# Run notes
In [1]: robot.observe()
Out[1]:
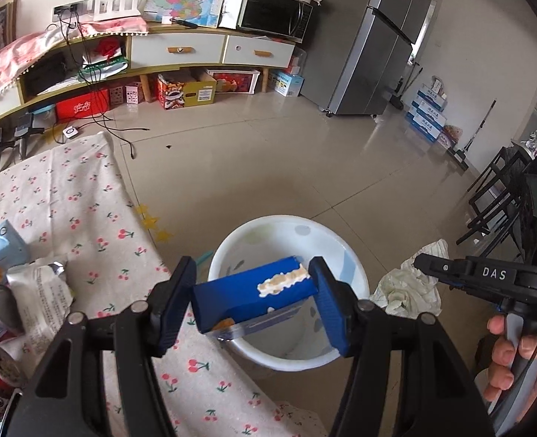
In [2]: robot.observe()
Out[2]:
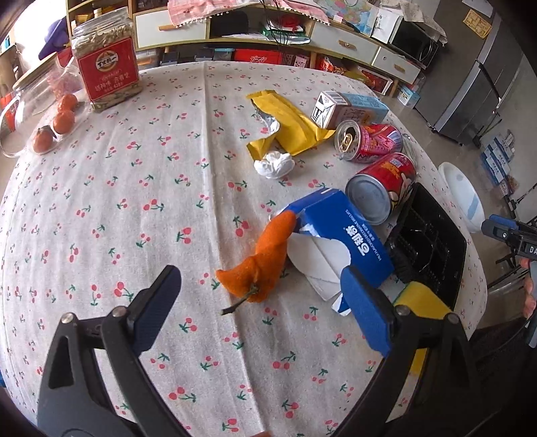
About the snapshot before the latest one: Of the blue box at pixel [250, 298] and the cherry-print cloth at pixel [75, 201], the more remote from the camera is the cherry-print cloth.
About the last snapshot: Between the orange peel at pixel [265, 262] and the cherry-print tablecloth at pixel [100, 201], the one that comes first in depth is the orange peel.
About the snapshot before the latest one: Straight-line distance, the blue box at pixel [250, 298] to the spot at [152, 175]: 69.6 centimetres.
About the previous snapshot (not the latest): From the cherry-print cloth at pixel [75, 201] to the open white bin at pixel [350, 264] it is 35.0 centimetres.
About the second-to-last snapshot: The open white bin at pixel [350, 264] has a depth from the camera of 27.7 centimetres.
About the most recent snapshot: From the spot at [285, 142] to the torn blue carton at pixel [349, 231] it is 11.9 centimetres.
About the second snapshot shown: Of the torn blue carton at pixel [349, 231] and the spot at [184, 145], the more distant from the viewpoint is the spot at [184, 145].
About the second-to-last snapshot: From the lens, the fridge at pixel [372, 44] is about 96.9 centimetres away.
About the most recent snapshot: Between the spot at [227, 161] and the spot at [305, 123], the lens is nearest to the spot at [227, 161].
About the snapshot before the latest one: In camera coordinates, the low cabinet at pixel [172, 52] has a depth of 76.8 centimetres.
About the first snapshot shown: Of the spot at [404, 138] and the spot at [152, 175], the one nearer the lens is the spot at [152, 175].
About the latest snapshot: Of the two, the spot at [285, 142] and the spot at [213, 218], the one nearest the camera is the spot at [213, 218].
